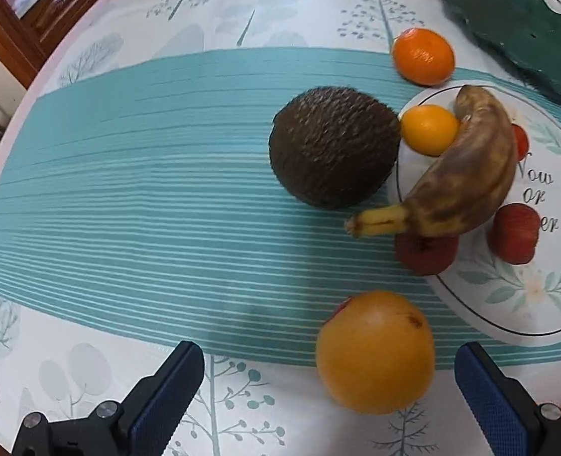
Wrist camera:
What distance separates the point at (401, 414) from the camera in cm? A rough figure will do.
roughly 13 cm
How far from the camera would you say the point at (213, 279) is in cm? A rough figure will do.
roughly 17 cm
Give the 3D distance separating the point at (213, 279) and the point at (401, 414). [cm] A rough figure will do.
roughly 13 cm
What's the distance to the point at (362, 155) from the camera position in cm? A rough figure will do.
roughly 12 cm
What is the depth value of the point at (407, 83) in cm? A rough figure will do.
roughly 20 cm
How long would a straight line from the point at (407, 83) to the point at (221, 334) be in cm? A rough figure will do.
roughly 21 cm
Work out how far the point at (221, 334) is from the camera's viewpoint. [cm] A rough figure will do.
roughly 16 cm
